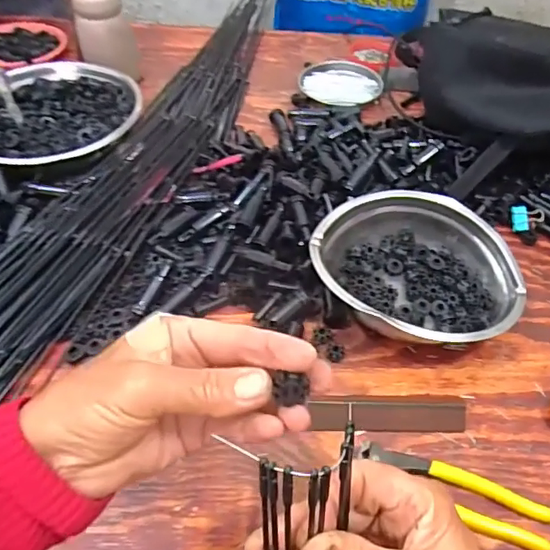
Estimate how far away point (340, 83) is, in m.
0.85
